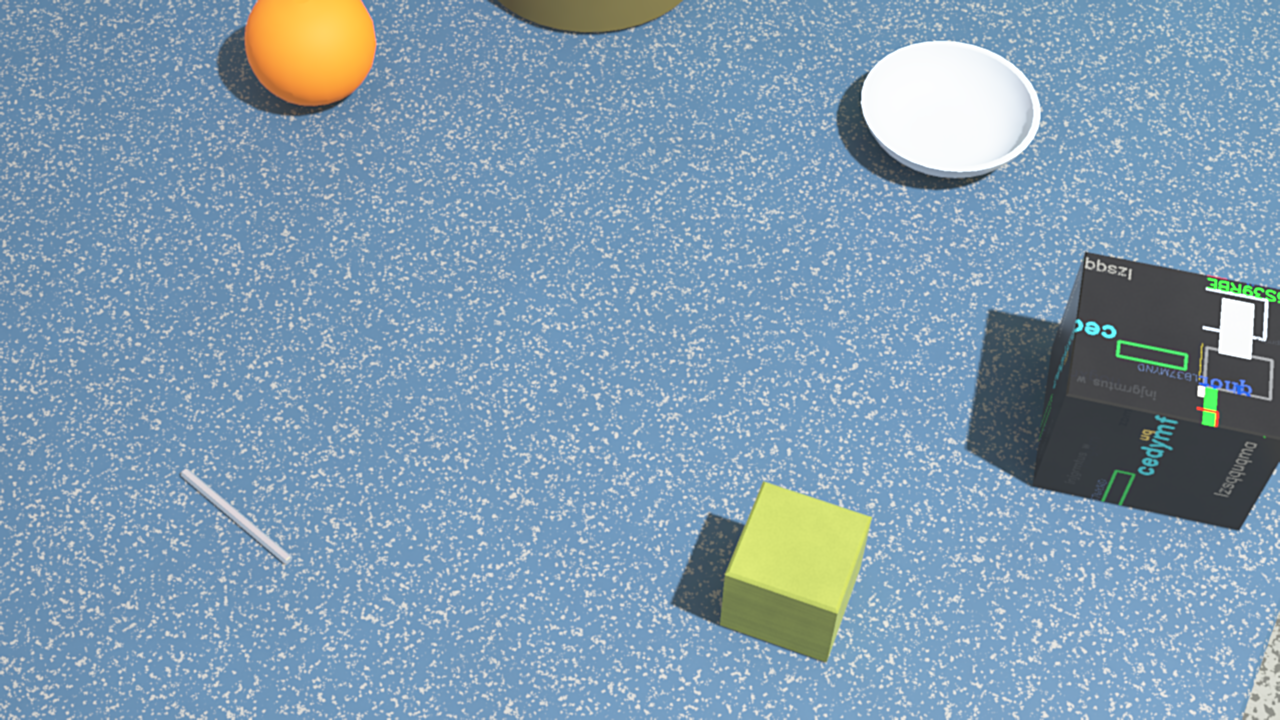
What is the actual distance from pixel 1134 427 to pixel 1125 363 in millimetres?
26

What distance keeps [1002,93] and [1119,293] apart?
18.5cm

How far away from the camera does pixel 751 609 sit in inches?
27.19

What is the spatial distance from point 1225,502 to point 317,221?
0.44 meters

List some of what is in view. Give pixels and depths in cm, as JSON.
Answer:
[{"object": "box", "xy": [1163, 392], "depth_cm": 69.5}]

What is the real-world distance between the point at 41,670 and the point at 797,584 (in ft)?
1.01

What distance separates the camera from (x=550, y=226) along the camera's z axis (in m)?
0.84

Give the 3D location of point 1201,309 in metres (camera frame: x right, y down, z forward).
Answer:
(0.235, -0.021, 0.719)

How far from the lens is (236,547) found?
733 mm

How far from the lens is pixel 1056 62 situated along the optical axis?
2.964 feet

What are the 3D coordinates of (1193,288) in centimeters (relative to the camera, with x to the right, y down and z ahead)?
(23.3, -3.0, 72.6)

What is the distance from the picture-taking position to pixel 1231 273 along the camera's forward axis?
2.699 ft

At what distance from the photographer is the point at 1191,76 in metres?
0.90

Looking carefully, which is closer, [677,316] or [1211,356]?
[1211,356]

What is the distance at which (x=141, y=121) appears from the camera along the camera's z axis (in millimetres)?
875

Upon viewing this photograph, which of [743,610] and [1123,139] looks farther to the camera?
[1123,139]

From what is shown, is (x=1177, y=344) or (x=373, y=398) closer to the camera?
(x=1177, y=344)

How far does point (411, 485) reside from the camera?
0.75m
